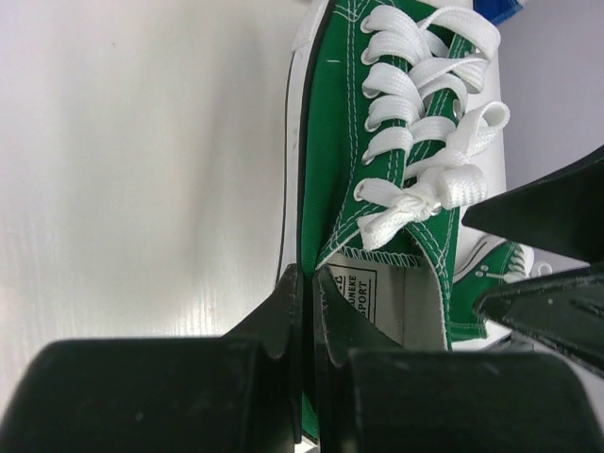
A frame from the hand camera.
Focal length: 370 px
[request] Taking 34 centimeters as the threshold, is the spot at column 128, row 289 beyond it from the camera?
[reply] No
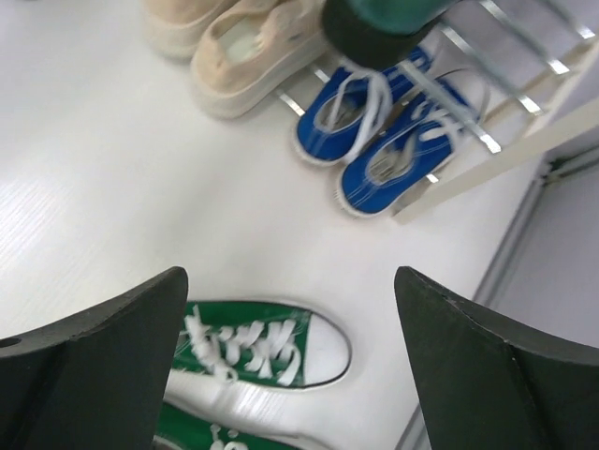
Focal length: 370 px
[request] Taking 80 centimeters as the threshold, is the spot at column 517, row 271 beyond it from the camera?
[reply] No
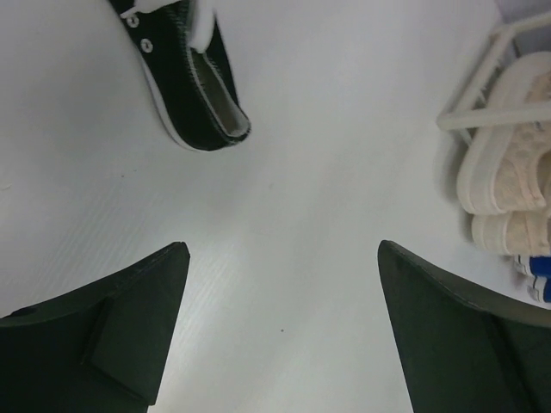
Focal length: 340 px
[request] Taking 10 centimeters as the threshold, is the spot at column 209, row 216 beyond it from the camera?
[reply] Yes
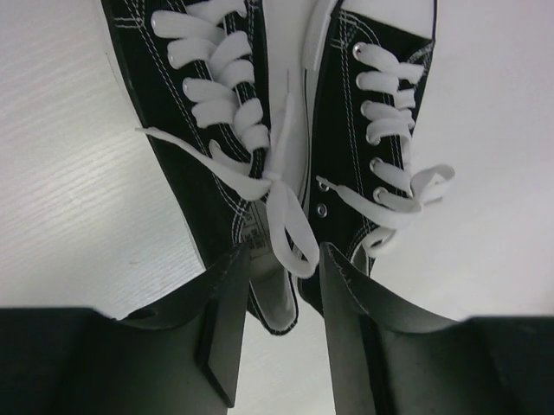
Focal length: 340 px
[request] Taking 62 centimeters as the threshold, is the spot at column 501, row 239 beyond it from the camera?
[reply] No
